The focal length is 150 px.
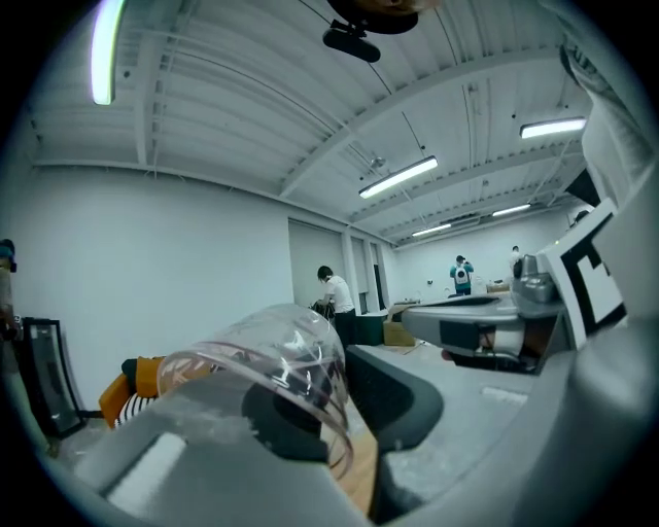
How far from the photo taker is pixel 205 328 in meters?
1.553

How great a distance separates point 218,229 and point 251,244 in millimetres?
543

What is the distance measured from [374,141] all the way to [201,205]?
2604mm

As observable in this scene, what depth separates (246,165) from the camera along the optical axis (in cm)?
189.8

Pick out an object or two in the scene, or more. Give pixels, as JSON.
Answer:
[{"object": "cup", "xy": [269, 356]}]

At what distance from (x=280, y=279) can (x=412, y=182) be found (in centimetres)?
312.0

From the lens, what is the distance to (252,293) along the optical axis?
6.989 ft

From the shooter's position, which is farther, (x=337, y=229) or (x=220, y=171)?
(x=337, y=229)

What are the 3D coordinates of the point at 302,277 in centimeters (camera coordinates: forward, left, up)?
(307.4, 66.5, -20.6)

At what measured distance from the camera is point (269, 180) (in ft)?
7.675

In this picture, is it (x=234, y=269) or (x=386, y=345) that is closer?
(x=234, y=269)

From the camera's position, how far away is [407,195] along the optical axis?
2888 millimetres

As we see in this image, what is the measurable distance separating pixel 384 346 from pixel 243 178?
4.126m

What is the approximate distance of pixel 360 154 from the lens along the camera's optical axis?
2016 millimetres

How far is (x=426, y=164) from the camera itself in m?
1.716

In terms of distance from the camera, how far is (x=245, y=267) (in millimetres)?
2122

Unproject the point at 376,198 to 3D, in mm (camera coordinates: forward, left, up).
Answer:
(3279, -923, 1561)

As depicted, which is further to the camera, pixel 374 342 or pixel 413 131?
pixel 374 342
